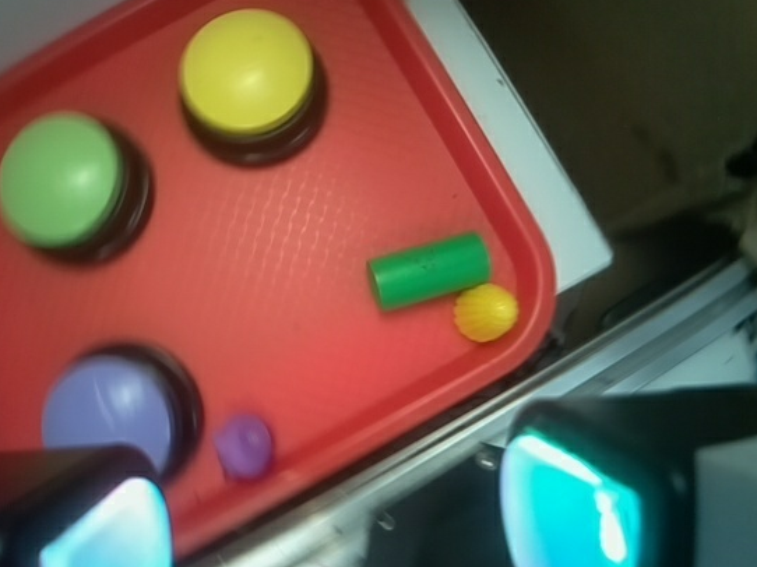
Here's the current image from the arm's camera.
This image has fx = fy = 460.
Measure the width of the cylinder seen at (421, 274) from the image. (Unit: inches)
about 1.1 inches
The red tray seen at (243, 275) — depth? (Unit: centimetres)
about 27.3 centimetres
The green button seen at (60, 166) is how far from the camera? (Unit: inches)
about 9.9 inches
